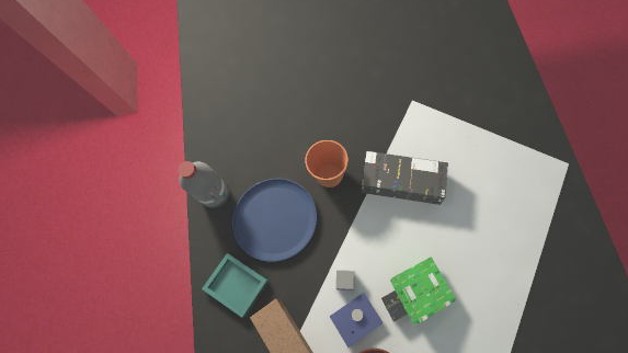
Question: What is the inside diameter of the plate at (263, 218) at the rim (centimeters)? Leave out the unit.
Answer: 17

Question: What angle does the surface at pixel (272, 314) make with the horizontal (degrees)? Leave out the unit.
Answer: 0

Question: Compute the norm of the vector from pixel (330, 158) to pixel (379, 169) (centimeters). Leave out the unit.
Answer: 11

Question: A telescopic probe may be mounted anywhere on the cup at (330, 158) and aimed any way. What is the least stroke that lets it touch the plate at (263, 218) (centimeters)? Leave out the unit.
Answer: 3

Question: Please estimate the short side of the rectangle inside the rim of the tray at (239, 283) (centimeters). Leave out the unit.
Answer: 6

